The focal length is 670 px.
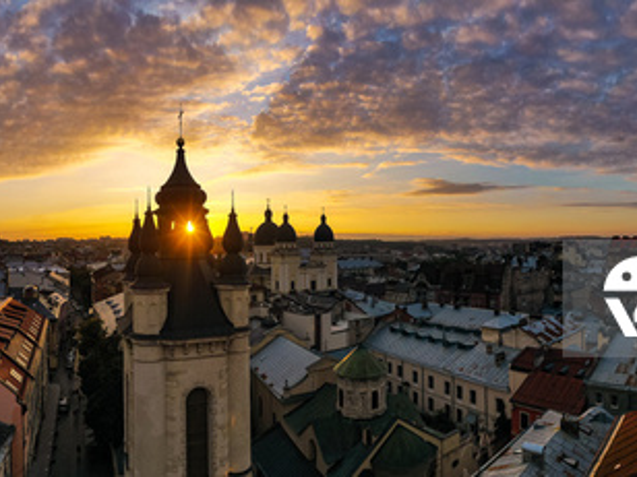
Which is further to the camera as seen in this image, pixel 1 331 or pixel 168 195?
pixel 1 331

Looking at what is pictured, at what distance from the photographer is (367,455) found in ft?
91.3

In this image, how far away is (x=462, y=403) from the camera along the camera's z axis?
43128 mm

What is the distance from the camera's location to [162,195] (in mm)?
17685

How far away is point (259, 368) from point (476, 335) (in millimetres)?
20380

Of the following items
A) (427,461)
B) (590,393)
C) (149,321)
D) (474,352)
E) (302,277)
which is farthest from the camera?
(302,277)

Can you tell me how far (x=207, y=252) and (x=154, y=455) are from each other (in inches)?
220

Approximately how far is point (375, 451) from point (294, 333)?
73.2 ft

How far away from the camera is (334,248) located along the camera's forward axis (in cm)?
7276

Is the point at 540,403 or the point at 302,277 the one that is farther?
the point at 302,277

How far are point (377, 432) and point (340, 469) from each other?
7.99 ft

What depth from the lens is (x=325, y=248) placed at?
237ft

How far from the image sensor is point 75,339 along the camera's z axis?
208 ft

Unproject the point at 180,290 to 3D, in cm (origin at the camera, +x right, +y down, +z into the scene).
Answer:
(-359, 135, 1704)

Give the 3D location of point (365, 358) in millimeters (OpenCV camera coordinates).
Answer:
(2008, 5476, 31013)

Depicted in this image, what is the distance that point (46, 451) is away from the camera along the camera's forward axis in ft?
118

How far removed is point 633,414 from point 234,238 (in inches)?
534

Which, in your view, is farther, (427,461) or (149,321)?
(427,461)

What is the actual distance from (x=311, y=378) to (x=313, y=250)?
1478 inches

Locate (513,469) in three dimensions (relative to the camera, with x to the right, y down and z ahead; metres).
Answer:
(5.75, 6.95, 20.95)

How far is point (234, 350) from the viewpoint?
17372 mm

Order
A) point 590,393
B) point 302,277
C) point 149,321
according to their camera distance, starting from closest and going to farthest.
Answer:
1. point 149,321
2. point 590,393
3. point 302,277

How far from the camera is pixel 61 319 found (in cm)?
7482
